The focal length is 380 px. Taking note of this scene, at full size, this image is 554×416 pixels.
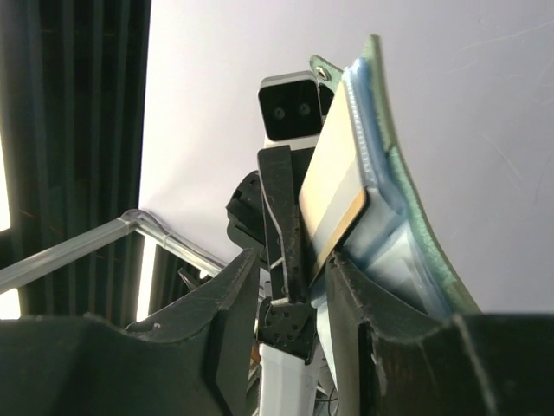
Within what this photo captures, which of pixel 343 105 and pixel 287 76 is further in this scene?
pixel 287 76

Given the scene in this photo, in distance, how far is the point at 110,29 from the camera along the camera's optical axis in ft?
6.67

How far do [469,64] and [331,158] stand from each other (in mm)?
443

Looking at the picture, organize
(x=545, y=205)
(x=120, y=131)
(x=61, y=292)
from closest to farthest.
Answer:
(x=545, y=205)
(x=120, y=131)
(x=61, y=292)

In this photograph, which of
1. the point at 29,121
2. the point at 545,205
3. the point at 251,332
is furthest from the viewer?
the point at 29,121

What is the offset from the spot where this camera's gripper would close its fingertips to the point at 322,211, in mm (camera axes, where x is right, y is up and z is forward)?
(14, 19, 12)

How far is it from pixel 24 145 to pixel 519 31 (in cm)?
210.5

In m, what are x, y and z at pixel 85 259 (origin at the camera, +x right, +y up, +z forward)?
(-1.305, -0.353, 2.618)

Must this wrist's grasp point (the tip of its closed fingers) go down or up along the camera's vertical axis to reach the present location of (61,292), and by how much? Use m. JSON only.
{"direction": "down", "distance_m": 0.547}

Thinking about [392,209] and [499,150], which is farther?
[499,150]

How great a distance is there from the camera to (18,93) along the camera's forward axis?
1771 millimetres

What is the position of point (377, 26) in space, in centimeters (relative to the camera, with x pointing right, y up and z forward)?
(14.3, 25.6, 52.2)

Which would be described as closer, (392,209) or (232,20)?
(392,209)

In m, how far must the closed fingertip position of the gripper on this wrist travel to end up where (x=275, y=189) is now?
0.08

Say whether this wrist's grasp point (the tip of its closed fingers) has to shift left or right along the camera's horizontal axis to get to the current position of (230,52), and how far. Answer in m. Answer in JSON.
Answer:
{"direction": "left", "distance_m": 0.083}

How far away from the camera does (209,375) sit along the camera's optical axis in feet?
0.21

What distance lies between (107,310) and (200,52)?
9.549 ft

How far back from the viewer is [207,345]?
0.06 meters

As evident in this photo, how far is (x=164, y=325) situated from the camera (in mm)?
75

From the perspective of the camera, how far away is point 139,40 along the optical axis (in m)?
2.16

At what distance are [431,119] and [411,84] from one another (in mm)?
58

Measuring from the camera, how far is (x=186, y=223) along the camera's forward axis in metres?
0.85

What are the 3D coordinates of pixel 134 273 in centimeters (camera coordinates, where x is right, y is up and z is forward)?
(-117.4, -54.2, 316.0)

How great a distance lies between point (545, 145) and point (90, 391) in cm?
58.8

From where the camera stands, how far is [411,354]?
4.4 cm

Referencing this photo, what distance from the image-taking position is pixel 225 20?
0.62 metres

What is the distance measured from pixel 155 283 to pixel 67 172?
1623 mm
